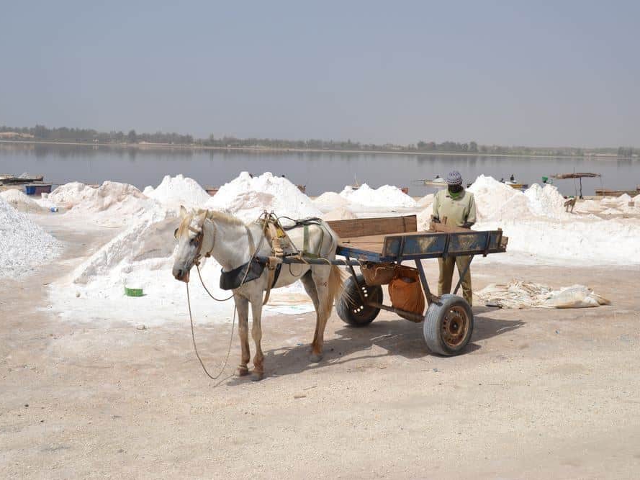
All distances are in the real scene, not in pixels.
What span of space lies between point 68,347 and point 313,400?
127 inches

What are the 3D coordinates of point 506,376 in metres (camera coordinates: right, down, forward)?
(1.69, 1.24, 5.93)

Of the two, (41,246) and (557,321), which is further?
(41,246)

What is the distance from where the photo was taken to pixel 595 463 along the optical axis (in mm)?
3886

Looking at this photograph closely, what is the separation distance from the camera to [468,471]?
3935 mm

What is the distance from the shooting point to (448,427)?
4.72 metres

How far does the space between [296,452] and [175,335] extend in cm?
389

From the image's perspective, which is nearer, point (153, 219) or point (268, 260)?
point (268, 260)

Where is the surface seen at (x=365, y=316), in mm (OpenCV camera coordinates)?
(576, 969, 8297)

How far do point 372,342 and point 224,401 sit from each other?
2.43 m

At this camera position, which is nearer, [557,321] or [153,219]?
[557,321]

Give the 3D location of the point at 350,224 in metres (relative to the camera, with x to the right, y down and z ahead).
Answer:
(0.38, -0.19, 8.09)

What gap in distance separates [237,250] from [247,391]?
4.31 feet

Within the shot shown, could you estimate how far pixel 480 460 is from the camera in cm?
409

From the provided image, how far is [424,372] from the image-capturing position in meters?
6.32

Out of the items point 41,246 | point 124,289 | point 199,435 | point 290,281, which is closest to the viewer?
point 199,435

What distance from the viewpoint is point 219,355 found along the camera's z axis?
723 cm

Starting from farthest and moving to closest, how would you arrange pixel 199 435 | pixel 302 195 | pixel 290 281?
pixel 302 195 → pixel 290 281 → pixel 199 435

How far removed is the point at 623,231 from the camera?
15644mm

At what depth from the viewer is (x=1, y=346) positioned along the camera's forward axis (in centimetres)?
725

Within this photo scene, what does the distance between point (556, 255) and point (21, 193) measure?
67.9ft

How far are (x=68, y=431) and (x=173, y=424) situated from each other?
2.56 ft

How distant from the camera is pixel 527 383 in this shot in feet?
18.6
